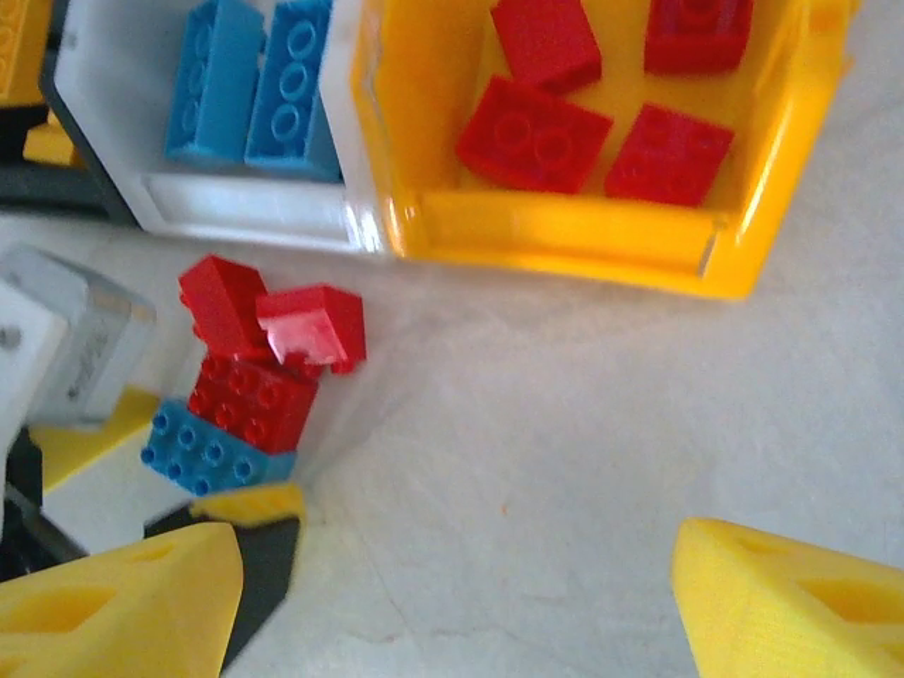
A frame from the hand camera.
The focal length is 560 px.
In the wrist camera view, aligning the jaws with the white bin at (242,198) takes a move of eight centimetres to the left and three centimetres up.
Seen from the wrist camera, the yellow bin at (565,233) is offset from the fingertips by four centimetres to the right.
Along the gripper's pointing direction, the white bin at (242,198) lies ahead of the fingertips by fifteen centimetres.
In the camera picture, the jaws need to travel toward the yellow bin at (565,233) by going up.
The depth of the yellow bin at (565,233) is eighteen centimetres.
